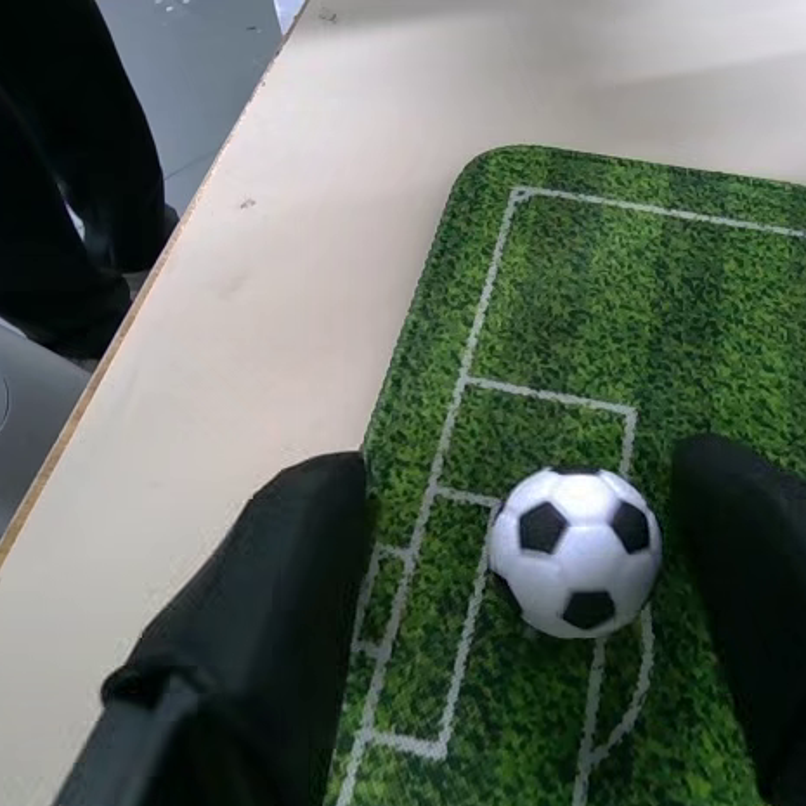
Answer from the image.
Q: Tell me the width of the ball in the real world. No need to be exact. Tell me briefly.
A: The ball measures 2 cm across.
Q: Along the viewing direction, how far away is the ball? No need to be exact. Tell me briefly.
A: The range from the camera to the ball is 9 cm.
